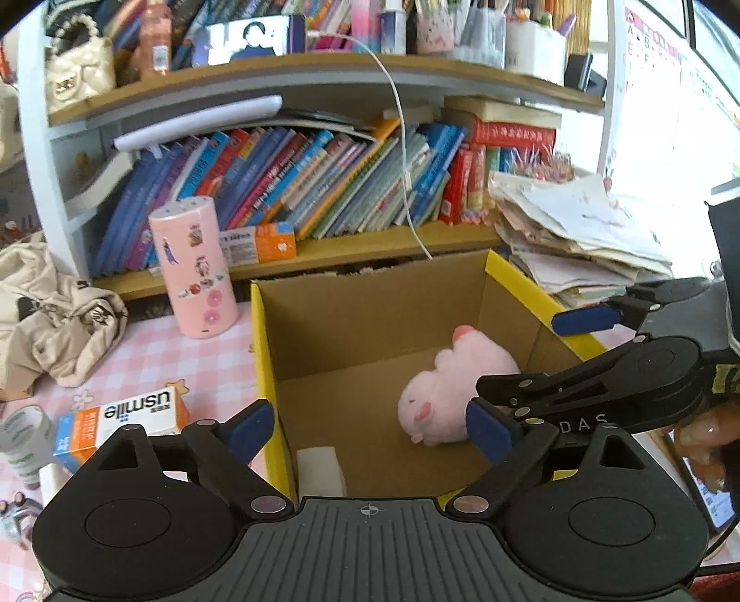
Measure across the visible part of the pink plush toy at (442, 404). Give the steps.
Physical size ≈ 10.6 cm
Edge pixels: (414, 442), (491, 340)
Size in pixels = sqrt((491 - 414)^2 + (442 - 340)^2) = 128 px
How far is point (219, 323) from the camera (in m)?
0.41
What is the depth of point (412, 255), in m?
0.55
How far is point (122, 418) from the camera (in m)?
0.25
